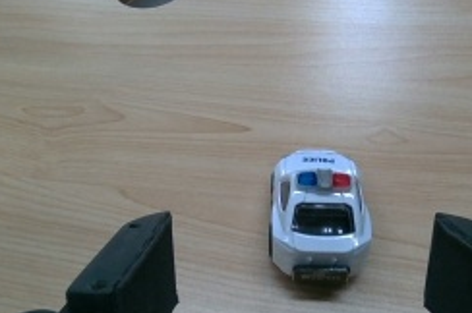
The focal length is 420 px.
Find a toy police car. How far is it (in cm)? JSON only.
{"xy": [320, 232], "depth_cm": 16.2}
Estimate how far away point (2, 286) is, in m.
0.18
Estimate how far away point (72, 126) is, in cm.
23.5
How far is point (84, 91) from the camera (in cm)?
25.1
